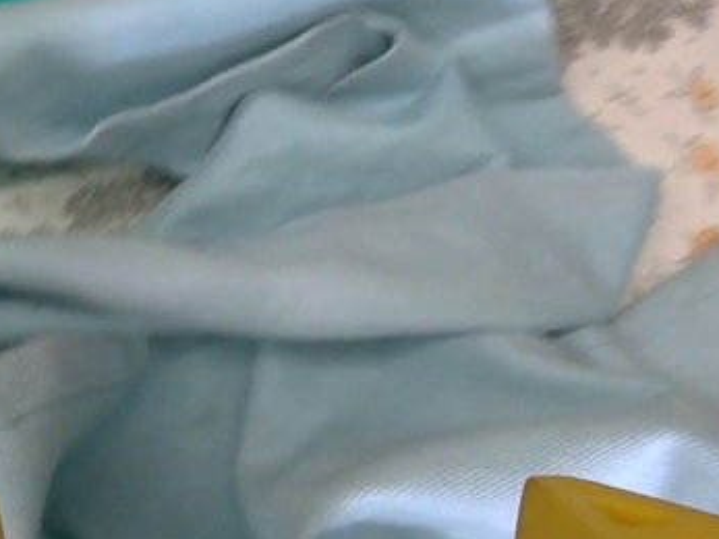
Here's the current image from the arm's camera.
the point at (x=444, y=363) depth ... 12.9 in
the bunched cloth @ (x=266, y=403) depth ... 12.5 in
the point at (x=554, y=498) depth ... 3.5 in
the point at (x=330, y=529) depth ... 9.7 in
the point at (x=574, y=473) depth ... 9.4 in
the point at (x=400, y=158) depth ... 13.8 in
